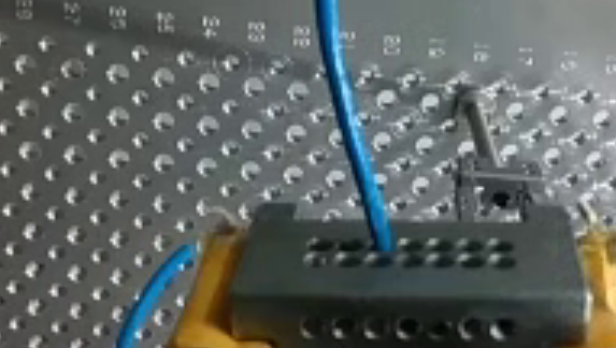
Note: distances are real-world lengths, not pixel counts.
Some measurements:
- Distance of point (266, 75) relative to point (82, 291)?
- Roughly 150 mm in a straight line.
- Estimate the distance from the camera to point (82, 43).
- 470 mm or so.
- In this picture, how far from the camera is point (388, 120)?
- Close to 465 mm.
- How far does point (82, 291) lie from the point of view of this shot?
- That's 510 mm.
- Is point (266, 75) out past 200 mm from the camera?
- Yes.
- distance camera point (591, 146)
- The depth is 459 mm.
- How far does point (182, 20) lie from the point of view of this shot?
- 461 mm.
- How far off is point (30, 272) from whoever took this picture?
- 510 mm or so.
